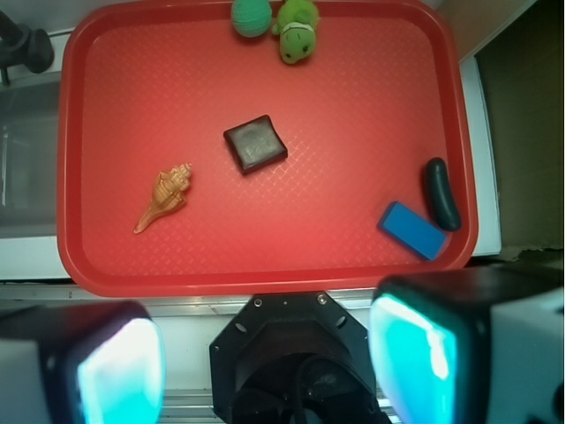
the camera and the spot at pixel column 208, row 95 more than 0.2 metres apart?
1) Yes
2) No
1
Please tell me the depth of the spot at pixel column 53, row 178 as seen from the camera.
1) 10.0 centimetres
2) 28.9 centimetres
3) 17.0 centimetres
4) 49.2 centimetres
2
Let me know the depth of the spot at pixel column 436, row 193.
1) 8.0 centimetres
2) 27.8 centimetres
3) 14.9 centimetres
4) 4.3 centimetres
2
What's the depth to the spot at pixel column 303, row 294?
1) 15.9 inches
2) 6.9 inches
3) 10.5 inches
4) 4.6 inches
3
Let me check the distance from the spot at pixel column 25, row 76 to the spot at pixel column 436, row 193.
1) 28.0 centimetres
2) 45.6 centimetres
2
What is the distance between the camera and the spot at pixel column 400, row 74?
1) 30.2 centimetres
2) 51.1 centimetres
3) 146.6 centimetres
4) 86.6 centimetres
1
